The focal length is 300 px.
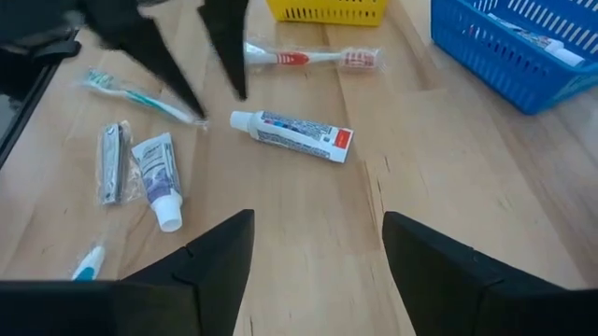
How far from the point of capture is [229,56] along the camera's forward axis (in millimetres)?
210

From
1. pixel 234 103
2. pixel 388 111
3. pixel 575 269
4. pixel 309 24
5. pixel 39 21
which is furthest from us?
pixel 309 24

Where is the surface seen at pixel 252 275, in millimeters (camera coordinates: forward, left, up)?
(202, 29, -70)

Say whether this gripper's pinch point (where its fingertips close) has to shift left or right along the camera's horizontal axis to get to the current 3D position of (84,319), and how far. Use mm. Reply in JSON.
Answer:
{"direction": "left", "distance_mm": 35}

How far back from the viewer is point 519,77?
228mm

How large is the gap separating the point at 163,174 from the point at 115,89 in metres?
0.150

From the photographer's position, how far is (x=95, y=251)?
0.217 metres

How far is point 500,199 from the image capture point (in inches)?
8.20

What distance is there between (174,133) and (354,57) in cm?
18.5

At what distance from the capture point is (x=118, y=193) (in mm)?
248

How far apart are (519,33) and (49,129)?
1.518 ft

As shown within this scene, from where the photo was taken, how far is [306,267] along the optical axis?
20.0 centimetres

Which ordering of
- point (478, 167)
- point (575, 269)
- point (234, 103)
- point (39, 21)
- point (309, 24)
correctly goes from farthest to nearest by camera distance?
1. point (309, 24)
2. point (234, 103)
3. point (478, 167)
4. point (575, 269)
5. point (39, 21)

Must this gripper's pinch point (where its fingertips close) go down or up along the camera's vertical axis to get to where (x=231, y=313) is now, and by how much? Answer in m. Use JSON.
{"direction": "down", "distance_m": 0.020}

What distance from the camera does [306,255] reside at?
0.672 feet

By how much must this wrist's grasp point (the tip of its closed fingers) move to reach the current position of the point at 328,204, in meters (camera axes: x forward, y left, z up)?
(0.114, -0.013, -0.007)

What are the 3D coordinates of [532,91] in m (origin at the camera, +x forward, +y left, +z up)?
(0.224, -0.176, 0.059)

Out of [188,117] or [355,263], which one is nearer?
[355,263]

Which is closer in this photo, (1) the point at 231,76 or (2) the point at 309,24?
(1) the point at 231,76

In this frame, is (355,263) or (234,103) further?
(234,103)

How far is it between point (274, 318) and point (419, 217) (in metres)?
0.117

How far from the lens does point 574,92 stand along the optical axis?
234mm

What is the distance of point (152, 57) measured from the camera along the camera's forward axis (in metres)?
0.178

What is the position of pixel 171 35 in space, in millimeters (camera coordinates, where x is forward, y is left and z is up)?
(379, 157, 170)

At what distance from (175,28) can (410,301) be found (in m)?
0.417

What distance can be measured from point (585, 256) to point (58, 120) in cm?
45.7

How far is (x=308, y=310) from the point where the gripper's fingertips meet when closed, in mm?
102
